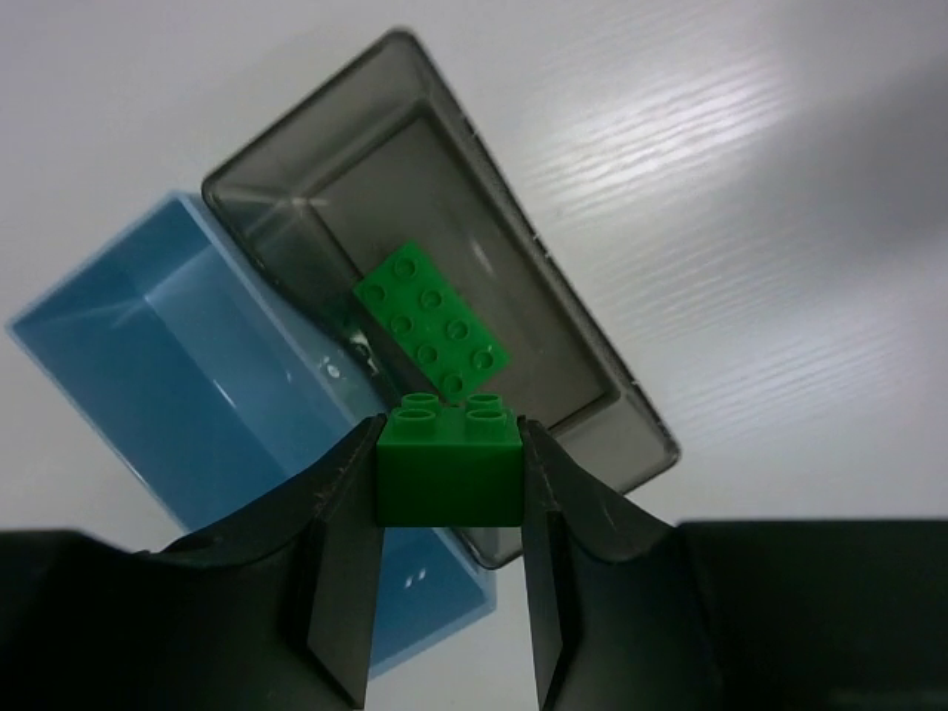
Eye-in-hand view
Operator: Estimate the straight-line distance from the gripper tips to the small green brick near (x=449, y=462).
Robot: About 0.030 m.
